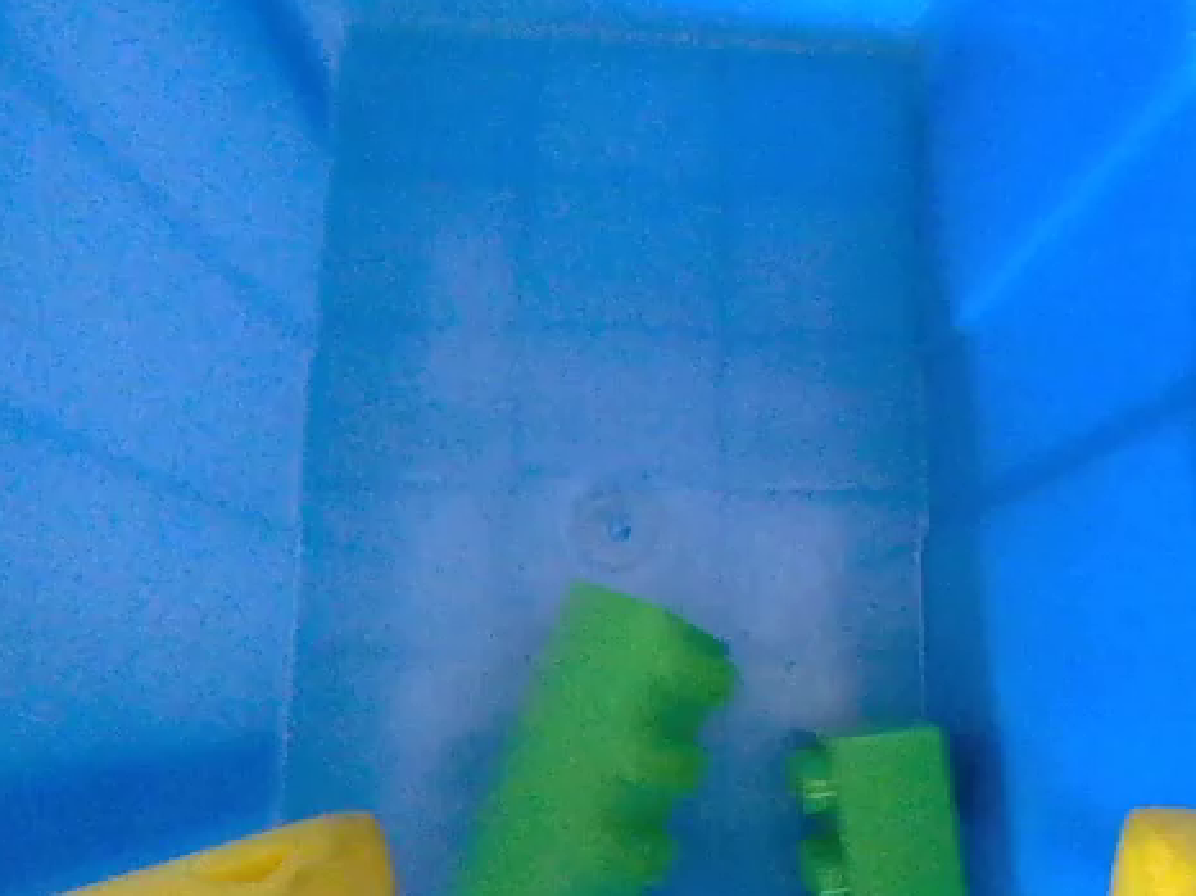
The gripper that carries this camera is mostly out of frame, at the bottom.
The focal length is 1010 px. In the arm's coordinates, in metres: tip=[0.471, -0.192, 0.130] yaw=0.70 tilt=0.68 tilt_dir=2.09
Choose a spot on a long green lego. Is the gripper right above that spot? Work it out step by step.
Long green lego: at (571, 843)
Spot straight below the gripper: (683, 798)
Offset right in the picture ≈ -0.019 m
Offset up in the picture ≈ -0.007 m
Picture right, in the arm's axes = (cos(yaw), sin(yaw)) = (cos(0.70), sin(0.70)) = (0.765, 0.644)
Picture up, in the arm's axes = (-sin(yaw), cos(yaw)) = (-0.644, 0.765)
Move = offset right × picture right + offset up × picture up = -0.019 × (0.765, 0.644) + (-0.007) × (-0.644, 0.765) = (-0.010, -0.018) m
New position = tip + move = (0.471, -0.192) + (-0.010, -0.018) = (0.461, -0.210) m
Length of the move = √((-0.010)² + (-0.018)²) = 0.021 m
Lined up (within 0.02 m)? 0.021 ≥ 0.02, so no
